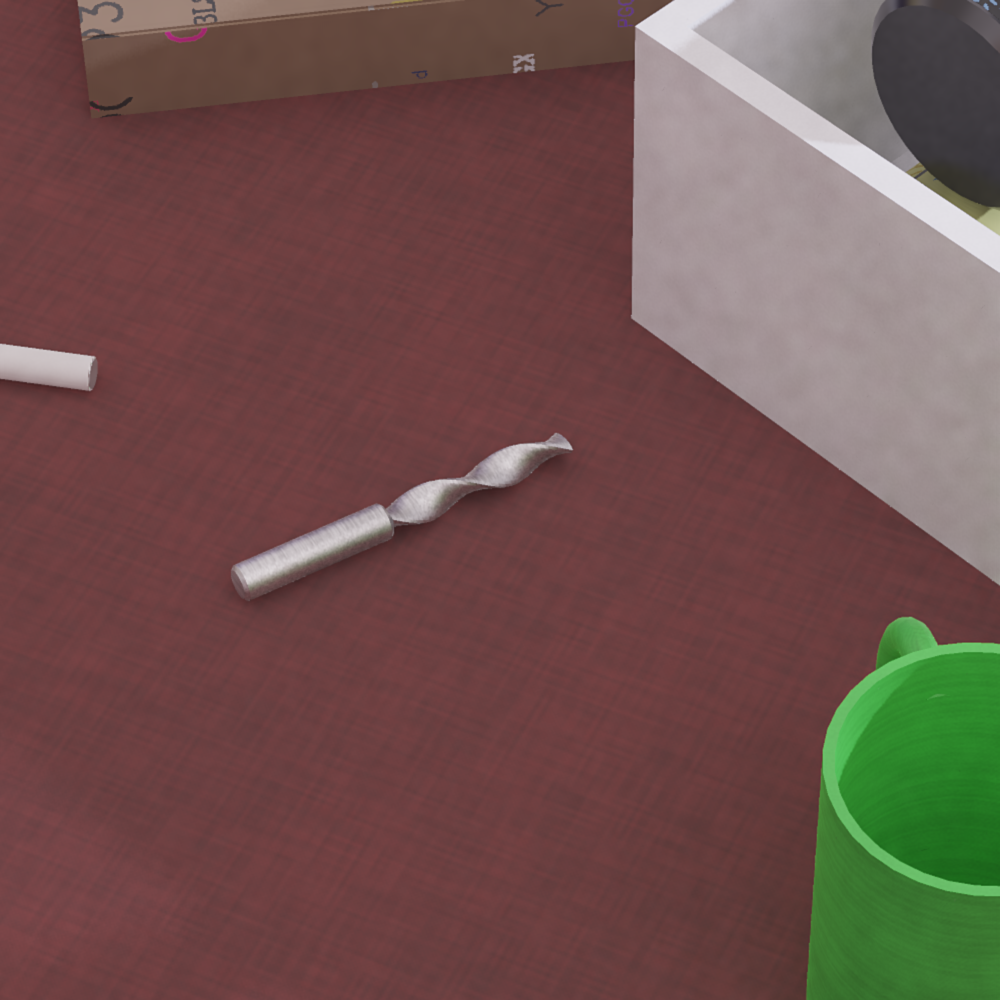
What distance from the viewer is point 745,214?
3.976 feet

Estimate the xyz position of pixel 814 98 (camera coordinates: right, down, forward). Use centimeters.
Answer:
(9.6, -12.3, 127.6)

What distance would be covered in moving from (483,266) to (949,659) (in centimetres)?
29.2

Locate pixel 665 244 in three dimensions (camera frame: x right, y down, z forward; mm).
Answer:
(50, -77, 1254)

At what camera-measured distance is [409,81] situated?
1364 mm

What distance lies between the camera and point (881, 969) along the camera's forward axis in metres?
1.051

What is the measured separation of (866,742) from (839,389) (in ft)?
0.582

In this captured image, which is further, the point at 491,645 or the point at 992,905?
the point at 491,645

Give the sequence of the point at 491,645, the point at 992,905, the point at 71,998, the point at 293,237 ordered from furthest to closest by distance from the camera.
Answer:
the point at 293,237, the point at 491,645, the point at 71,998, the point at 992,905

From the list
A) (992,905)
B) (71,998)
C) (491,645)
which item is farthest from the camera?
(491,645)

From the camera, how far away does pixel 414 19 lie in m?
1.344

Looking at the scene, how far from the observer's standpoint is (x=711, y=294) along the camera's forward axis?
1.249m

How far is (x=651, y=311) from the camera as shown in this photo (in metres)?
1.280

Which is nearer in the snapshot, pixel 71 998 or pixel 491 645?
pixel 71 998

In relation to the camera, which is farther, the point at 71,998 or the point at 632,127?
the point at 632,127

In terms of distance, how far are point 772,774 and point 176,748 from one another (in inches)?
6.63

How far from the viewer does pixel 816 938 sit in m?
1.083

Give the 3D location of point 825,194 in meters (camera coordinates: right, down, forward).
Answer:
(0.092, -0.086, 1.176)

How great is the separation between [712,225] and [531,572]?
11.5 centimetres

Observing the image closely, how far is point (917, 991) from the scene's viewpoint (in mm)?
1049

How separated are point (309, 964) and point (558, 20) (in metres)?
0.366

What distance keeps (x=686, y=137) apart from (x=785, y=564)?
128mm

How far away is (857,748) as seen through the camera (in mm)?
1072
